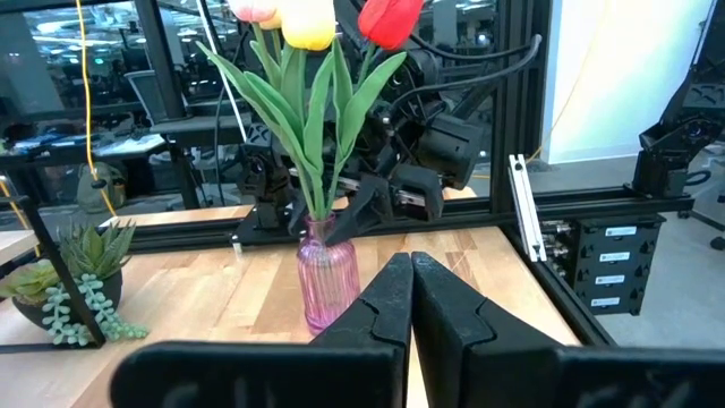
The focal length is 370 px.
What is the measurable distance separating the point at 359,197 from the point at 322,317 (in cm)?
12.7

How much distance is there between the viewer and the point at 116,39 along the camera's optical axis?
10.139 ft

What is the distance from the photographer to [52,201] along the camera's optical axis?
11.024 ft

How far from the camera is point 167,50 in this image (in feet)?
3.009

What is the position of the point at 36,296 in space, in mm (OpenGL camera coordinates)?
(-355, -96, -391)

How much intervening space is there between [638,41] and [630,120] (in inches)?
23.95

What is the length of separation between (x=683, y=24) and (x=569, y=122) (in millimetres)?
985

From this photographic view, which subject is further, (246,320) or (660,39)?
(660,39)

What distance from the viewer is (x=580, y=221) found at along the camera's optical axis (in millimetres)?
556

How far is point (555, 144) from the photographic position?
3.162 meters

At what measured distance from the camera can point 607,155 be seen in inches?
123.58

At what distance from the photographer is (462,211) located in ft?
1.970

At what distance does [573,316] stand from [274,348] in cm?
41.5

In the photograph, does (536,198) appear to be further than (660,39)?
No

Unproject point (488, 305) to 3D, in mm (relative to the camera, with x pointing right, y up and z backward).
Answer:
(24, -19, -71)

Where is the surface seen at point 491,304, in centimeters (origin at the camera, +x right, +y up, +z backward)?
(2.5, -1.9, -7.2)

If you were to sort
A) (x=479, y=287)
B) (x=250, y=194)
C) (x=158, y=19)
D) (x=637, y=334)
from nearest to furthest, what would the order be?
1. (x=479, y=287)
2. (x=250, y=194)
3. (x=158, y=19)
4. (x=637, y=334)

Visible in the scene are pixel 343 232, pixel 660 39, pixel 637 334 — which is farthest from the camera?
pixel 660 39

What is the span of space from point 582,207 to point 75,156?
212.5cm

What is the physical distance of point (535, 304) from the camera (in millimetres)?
403

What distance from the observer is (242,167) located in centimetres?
54.6

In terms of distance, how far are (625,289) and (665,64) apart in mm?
3179

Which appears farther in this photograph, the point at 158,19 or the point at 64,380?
the point at 158,19
